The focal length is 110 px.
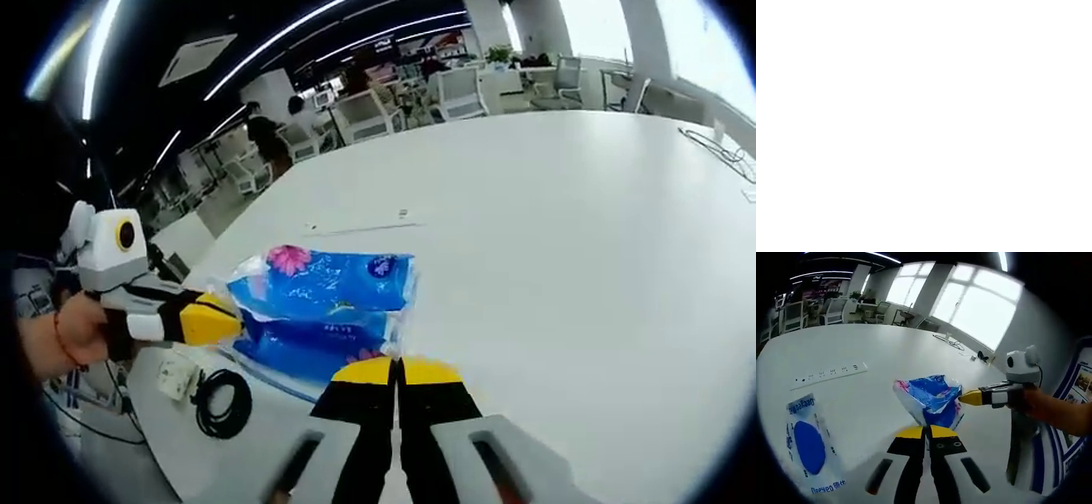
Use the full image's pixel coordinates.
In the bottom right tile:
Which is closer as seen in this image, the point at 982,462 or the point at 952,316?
the point at 982,462

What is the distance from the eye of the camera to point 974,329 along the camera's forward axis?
6.420 feet

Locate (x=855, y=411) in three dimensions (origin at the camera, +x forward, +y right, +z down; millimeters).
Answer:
(205, -163, 80)

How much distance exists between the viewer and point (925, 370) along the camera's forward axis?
1.592ft

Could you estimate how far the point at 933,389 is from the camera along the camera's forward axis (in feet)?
0.580

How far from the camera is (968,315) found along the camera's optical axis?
6.345 ft

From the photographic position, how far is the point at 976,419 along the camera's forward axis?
35.3cm

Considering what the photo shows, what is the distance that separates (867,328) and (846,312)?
206.2 cm

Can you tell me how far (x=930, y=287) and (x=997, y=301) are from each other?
1.662 m

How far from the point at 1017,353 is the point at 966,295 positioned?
8.105 feet

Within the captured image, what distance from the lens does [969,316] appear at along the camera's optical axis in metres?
1.926

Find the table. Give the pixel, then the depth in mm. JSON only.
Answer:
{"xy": [861, 346], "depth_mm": 431}

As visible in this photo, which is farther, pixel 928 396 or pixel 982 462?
pixel 982 462

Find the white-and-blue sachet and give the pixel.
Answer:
[809, 443]

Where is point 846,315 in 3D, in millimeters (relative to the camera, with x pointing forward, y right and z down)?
(1752, -1858, -1407)

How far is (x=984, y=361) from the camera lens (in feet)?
4.330

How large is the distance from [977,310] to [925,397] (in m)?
2.371

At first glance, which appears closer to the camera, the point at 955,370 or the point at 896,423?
the point at 896,423

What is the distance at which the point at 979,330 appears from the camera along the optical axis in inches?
74.52
